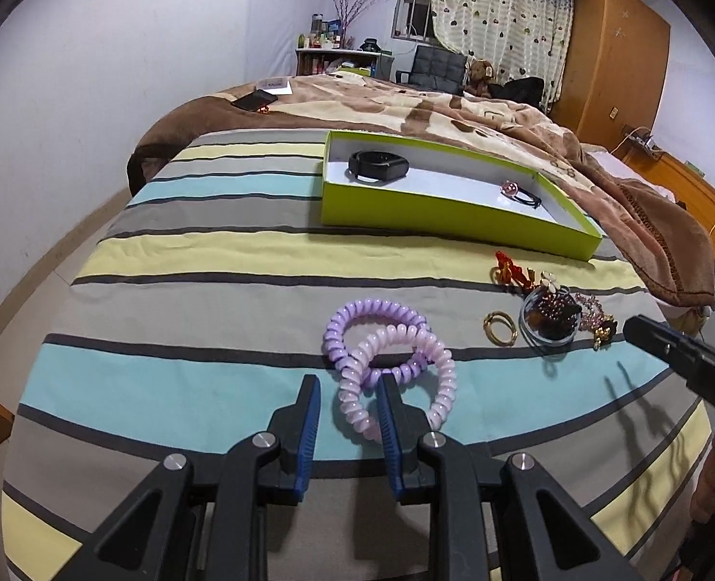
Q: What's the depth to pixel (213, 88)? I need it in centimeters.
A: I'd estimate 132.8 cm.
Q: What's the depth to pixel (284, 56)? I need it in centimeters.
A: I'd estimate 178.6 cm.
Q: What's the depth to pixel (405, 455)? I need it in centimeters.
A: I'd estimate 6.8 cm.
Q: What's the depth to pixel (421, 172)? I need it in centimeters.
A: I'd estimate 31.1 cm.
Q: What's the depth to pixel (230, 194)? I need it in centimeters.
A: I'd estimate 23.4 cm.
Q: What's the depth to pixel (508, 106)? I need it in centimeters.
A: I'd estimate 112.4 cm.
